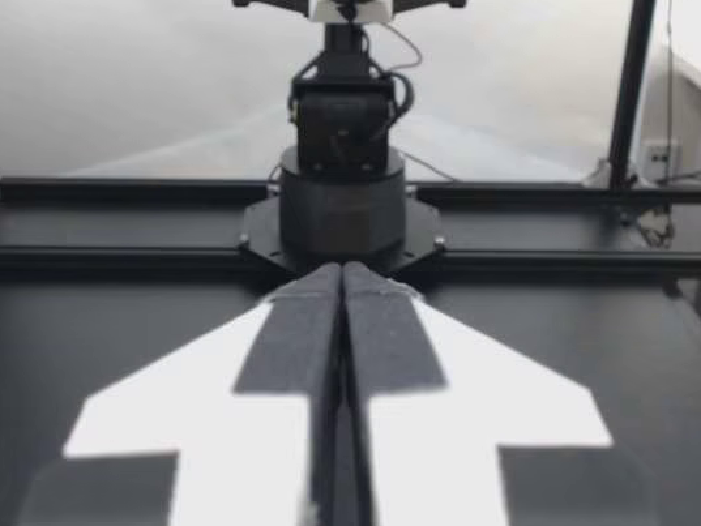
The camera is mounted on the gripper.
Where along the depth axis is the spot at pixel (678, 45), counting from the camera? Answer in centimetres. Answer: 102.8 cm
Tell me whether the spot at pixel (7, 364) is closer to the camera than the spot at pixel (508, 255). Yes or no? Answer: yes
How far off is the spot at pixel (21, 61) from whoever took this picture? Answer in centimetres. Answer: 96.6 cm
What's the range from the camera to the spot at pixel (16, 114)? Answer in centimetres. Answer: 100.0 cm
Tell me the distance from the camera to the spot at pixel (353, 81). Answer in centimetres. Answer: 68.4 cm
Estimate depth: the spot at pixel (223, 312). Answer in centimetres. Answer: 72.9 cm
